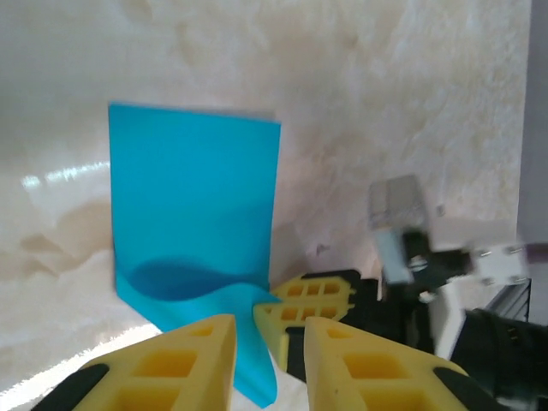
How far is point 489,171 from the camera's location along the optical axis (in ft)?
1.416

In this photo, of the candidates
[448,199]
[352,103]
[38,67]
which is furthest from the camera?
[448,199]

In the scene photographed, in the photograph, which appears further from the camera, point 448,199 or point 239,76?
point 448,199

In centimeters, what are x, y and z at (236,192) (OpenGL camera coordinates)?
(-1.9, 1.0, -19.8)

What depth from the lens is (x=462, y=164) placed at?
380mm

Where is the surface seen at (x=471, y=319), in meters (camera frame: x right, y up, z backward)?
(0.102, -0.056, -0.167)

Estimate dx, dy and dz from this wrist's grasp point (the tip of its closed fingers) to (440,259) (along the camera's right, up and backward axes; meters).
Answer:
(0.064, 0.015, -0.033)

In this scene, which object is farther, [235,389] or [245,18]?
[235,389]

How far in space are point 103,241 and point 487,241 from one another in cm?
16.3

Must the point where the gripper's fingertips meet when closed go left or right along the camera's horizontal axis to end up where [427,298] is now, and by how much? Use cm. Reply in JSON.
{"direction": "right", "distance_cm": 7.9}

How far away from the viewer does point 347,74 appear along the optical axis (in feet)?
0.798

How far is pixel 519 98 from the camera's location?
461mm

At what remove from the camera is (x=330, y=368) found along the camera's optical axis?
0.206 feet

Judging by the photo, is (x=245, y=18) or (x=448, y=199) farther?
(x=448, y=199)

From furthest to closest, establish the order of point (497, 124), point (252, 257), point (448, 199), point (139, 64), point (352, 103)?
point (497, 124)
point (448, 199)
point (352, 103)
point (252, 257)
point (139, 64)

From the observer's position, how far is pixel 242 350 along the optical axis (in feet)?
0.683

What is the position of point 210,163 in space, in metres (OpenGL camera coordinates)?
(-0.032, 0.024, -0.185)

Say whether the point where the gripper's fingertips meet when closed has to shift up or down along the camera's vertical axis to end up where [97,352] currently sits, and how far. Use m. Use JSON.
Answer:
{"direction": "down", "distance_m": 0.035}

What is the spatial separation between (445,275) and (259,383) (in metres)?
0.150

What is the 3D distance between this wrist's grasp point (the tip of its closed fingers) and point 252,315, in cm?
12.0

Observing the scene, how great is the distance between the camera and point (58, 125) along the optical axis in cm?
13.9

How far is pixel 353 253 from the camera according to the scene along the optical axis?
27.6 centimetres

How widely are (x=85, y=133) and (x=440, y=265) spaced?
0.156 meters

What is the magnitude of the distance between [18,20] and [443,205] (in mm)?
376

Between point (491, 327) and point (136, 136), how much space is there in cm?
19.5

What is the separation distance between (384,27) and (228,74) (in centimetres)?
15.2

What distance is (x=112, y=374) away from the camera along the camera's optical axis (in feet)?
0.198
